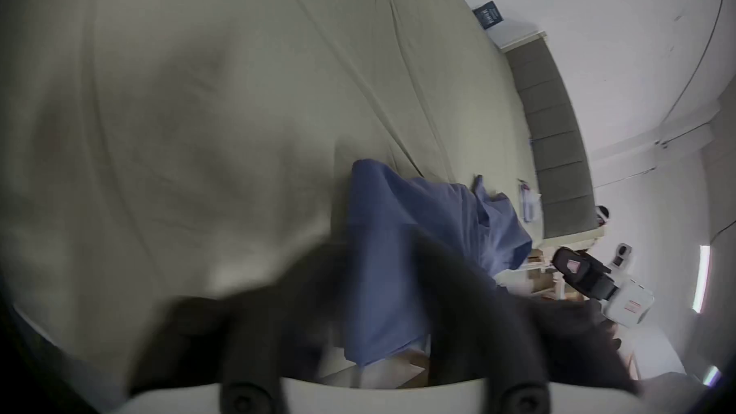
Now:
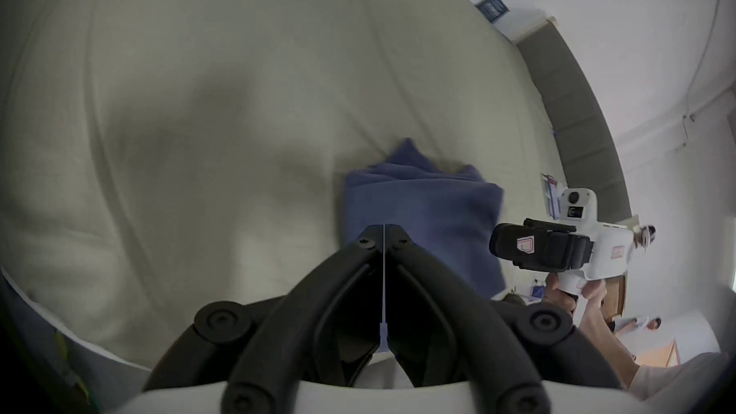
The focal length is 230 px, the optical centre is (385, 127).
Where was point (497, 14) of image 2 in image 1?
[491, 22]
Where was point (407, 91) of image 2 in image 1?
[415, 81]
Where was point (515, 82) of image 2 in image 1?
[501, 89]
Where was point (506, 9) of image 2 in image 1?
[500, 19]
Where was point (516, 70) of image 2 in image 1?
[503, 78]
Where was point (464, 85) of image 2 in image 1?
[461, 85]
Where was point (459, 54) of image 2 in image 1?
[458, 54]
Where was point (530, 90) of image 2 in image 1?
[513, 99]
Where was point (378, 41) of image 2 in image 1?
[392, 29]
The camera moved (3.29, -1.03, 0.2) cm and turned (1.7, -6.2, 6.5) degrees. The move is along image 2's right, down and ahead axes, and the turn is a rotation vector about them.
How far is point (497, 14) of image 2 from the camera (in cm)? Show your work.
Same point in image 1: (491, 22)
Lens distortion: too large to triangulate
Depth by eye ~ 113.7 cm
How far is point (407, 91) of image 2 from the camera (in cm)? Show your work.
Same point in image 1: (415, 81)
Lens distortion: small
Without the rotation = (415, 81) rotated by (-1.7, 6.2, -6.5) degrees = (435, 83)
Shift in x = 435 - 407 = 28 px
Pixels from centre = 435 - 385 = 50 px
Depth = (focal length * move right - pixels from centre * move ahead) / shift = (230 * 3.29 - 50 * 0.2) / 28 = (756.7 - 10) / 28 = 746.7 / 28 = 26.7 cm
